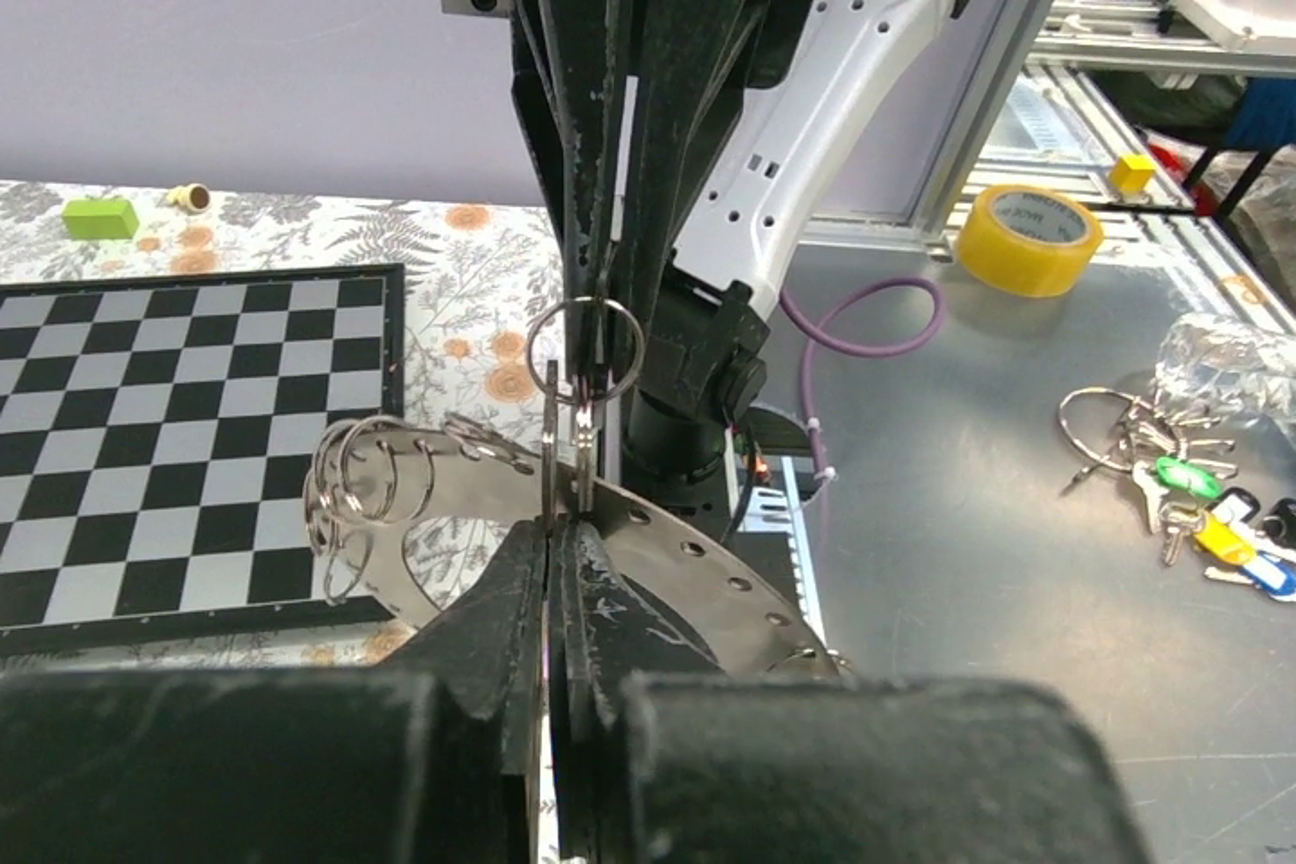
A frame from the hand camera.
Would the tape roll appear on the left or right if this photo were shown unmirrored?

Right

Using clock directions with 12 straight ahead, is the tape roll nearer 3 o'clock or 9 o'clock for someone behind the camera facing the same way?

3 o'clock

